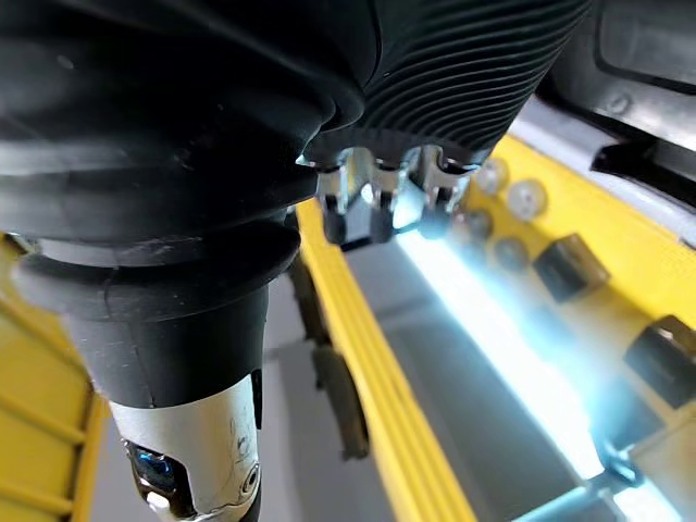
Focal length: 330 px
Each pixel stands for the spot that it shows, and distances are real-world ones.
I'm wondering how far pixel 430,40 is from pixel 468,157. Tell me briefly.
Around 0.06 m, point to point.
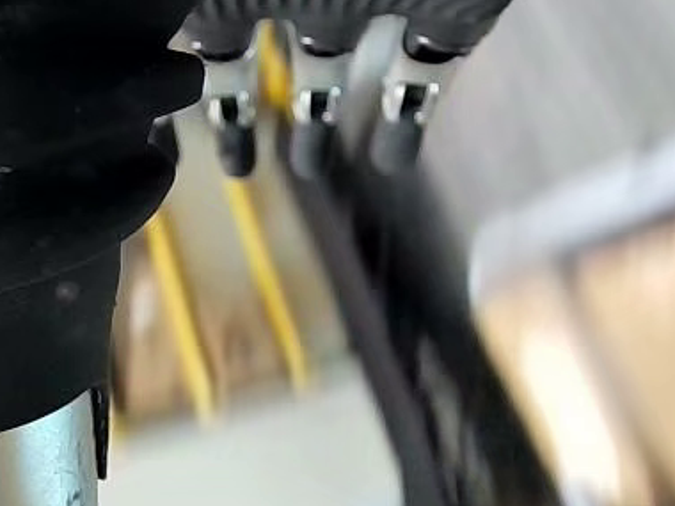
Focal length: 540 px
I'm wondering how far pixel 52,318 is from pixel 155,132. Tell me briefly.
Around 0.03 m, point to point.
